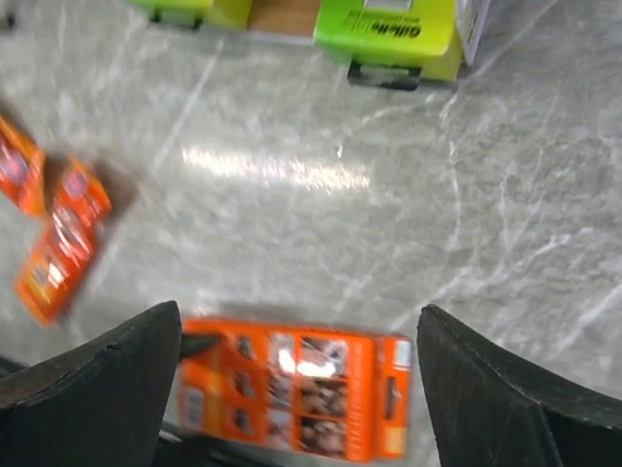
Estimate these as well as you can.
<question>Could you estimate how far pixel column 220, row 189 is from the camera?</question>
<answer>461 mm</answer>
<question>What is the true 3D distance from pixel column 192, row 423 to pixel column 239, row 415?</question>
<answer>48 mm</answer>
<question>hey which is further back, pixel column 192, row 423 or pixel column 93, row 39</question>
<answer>Pixel column 93, row 39</answer>
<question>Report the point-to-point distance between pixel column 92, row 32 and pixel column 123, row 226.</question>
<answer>209 mm</answer>
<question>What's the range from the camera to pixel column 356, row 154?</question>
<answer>417 mm</answer>
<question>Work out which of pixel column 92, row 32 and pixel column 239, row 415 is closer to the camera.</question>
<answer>Pixel column 239, row 415</answer>
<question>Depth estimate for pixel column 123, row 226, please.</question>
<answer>499 mm</answer>
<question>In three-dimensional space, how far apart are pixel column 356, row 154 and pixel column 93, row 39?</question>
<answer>316 mm</answer>
